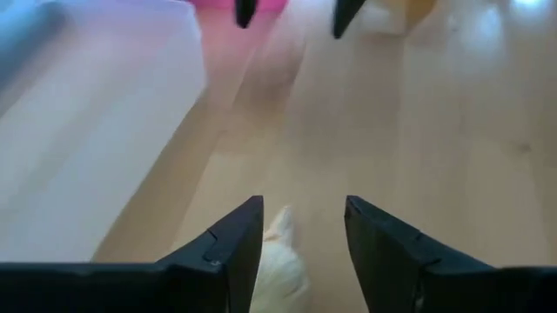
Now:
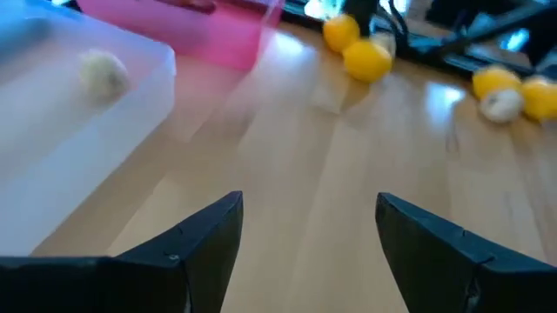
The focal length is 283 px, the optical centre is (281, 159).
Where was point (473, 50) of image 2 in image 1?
out of view
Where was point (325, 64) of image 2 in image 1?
out of view
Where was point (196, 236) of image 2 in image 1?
on the gripper
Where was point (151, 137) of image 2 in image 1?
[193, 108]
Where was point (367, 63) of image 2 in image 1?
out of view
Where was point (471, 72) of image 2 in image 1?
out of view
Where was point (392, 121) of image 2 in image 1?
[478, 28]
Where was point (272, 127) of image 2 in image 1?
[325, 68]
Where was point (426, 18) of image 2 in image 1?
out of view
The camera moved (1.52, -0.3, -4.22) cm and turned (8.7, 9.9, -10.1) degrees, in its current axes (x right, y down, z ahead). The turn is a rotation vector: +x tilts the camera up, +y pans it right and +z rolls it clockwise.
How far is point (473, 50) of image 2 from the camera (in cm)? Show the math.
Same point in image 1: out of view, so can't triangulate
Depth by eye ≈ 47.6 cm
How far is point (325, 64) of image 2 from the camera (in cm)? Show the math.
Same point in image 1: out of view, so can't triangulate
Depth by eye ≈ 41.9 cm
